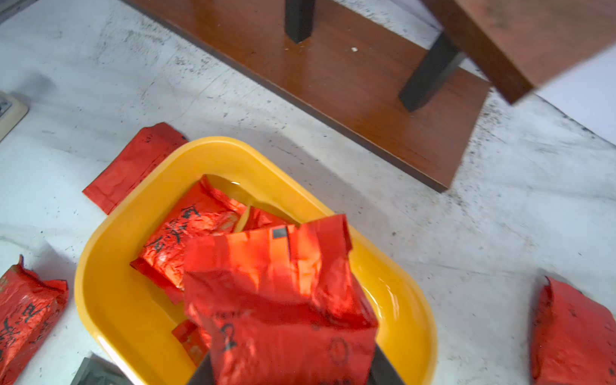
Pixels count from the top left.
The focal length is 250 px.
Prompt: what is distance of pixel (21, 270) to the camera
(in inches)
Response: The depth is 8.1 in.

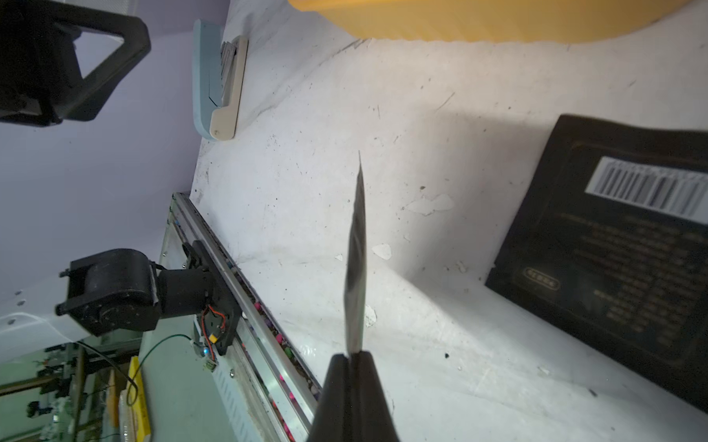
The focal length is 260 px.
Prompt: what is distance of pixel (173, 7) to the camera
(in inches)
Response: The depth is 19.0 in.

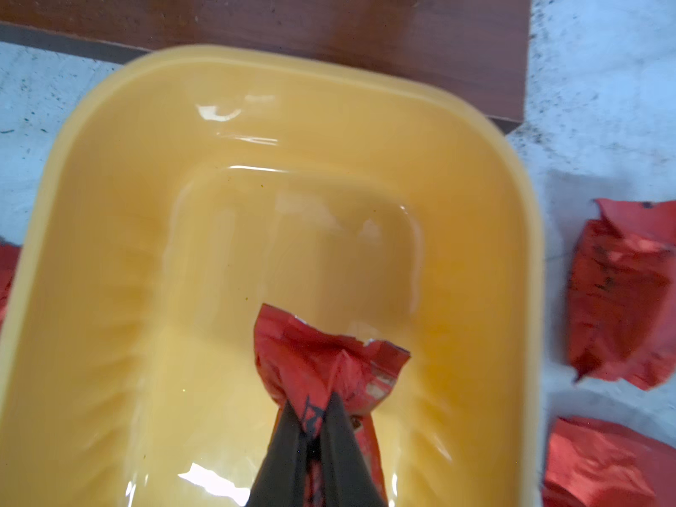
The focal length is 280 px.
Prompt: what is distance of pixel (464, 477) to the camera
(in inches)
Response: The depth is 4.7 in.

